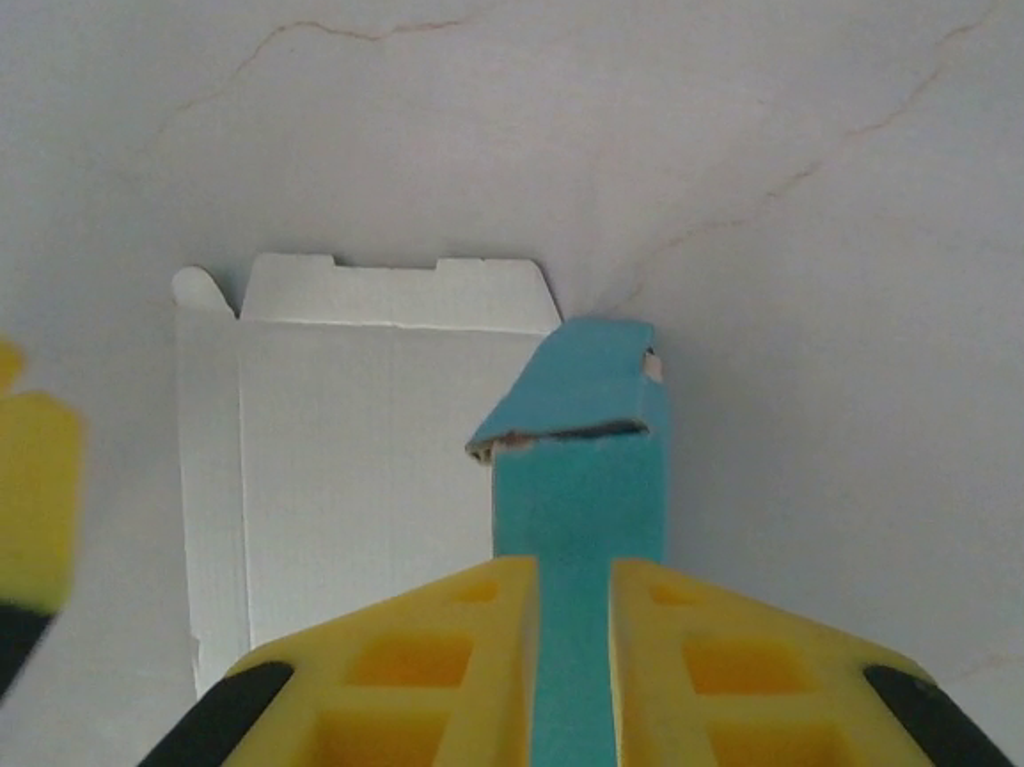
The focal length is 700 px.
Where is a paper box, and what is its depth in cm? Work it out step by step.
Location: (581, 450)
Endpoints: (494, 542), (664, 542)
Span in the image = 664 - 494 = 170 px
Actual span ≈ 2.7 cm
Depth = focal length × actual span / span in the image = 700 × 2.7 / 170 = 11.1 cm
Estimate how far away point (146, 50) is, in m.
0.261
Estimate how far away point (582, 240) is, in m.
0.233
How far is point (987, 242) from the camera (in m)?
0.206
